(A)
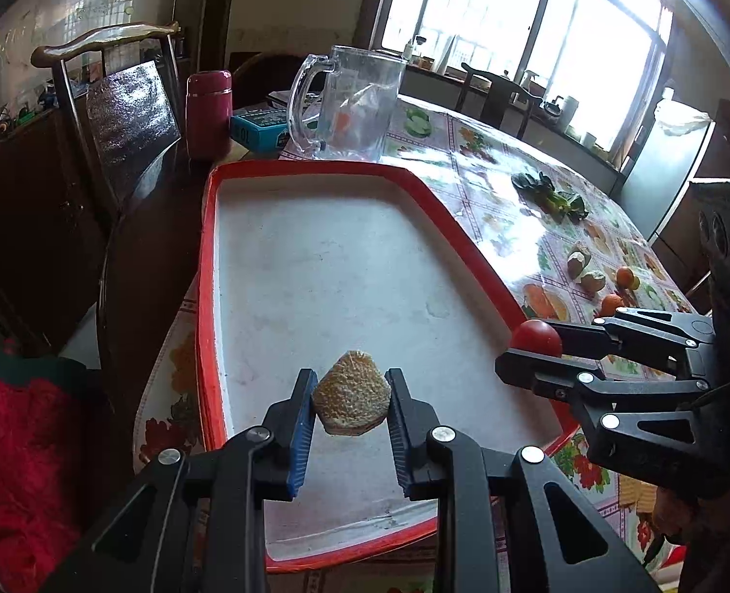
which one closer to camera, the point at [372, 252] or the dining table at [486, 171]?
The point at [372, 252].
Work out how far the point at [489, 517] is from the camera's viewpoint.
46 mm.
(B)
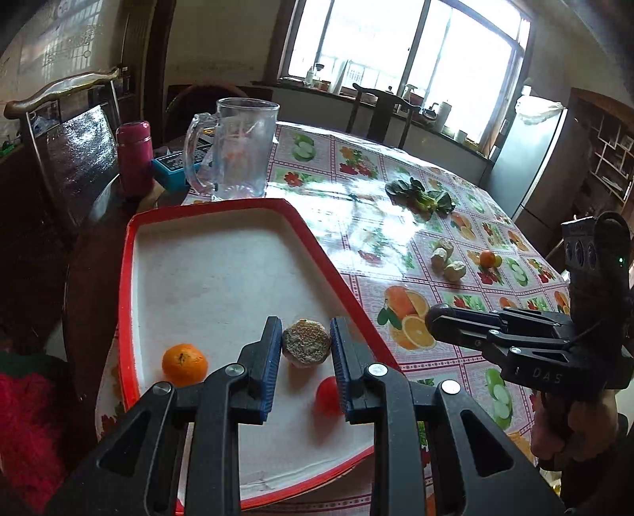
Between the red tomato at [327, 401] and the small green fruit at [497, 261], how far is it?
455 mm.
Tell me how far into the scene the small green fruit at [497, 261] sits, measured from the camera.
387 mm.
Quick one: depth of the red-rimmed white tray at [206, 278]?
235 mm.
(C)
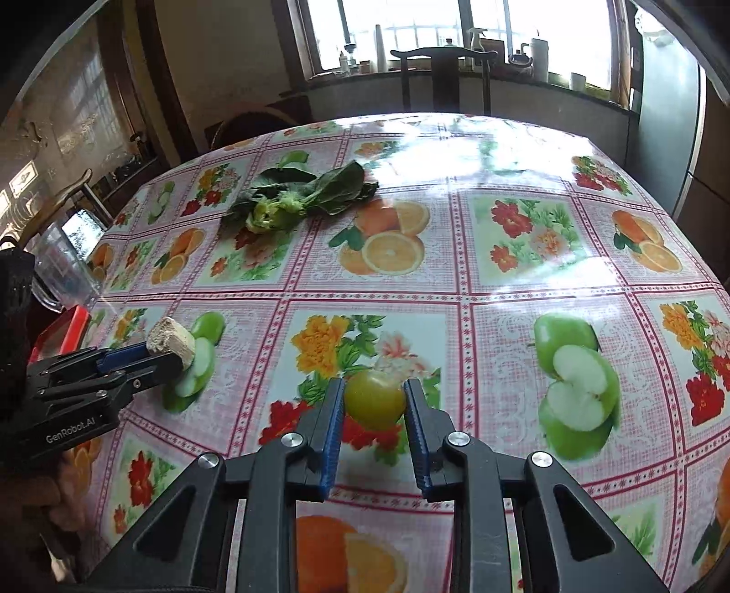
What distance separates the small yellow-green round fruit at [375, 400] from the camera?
105 mm.
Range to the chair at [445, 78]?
855 mm.
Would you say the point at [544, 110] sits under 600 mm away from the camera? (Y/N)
N.
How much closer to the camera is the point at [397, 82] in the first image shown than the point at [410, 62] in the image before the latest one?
920 mm.
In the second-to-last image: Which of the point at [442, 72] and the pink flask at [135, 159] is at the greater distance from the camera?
The point at [442, 72].
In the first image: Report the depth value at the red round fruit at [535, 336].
130 mm.
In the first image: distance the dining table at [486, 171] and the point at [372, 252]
321 mm.
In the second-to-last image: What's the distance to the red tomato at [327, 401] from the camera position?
156 mm.
